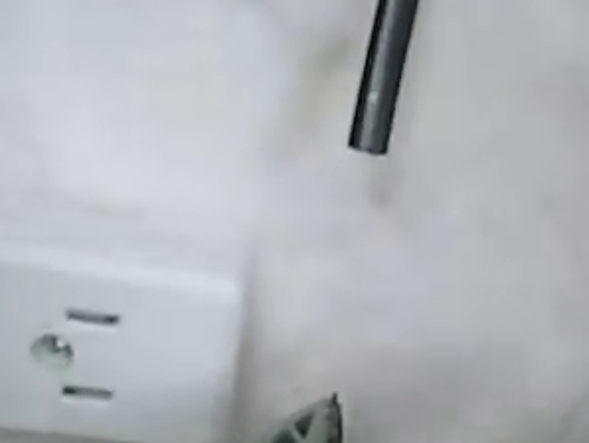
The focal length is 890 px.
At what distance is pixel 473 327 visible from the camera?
143mm

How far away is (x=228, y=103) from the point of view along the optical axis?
0.136 m

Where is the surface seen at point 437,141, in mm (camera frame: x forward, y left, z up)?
(133, -21, 12)

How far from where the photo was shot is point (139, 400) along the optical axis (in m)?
0.131

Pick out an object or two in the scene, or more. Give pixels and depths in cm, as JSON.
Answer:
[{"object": "white single-outlet socket", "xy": [44, 347], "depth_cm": 13.0}]

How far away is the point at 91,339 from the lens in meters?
0.128

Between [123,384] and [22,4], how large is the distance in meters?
0.056

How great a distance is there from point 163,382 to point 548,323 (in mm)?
61

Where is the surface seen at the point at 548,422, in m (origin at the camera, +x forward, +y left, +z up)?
(0.147, -0.043, -0.034)

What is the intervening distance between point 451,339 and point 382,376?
0.53 inches

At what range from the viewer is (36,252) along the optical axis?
5.03 inches

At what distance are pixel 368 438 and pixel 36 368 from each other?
0.056 meters

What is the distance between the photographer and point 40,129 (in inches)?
5.56

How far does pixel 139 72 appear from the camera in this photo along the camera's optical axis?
136 mm

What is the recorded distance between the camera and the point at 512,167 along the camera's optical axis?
13.3 centimetres
